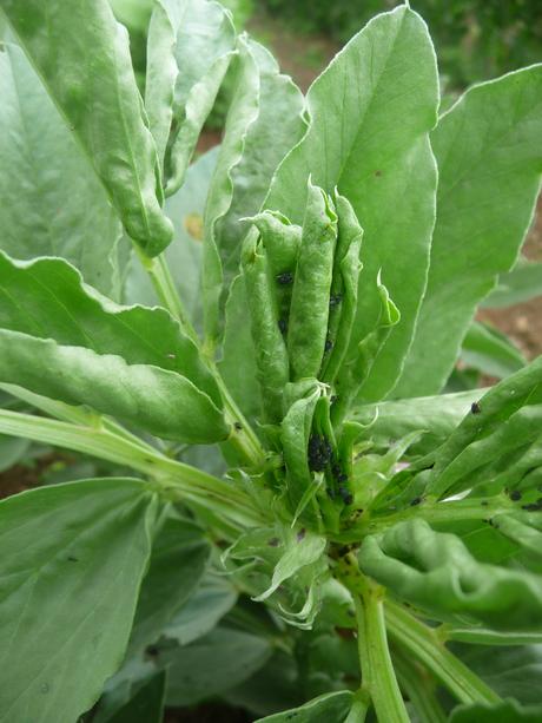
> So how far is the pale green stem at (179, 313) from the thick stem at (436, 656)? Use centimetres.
8.9 cm.
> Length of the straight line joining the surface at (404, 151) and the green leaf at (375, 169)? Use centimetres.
0.7 cm.
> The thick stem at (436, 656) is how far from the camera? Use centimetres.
27.4 cm.
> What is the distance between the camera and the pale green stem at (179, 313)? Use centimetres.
27.1 cm.
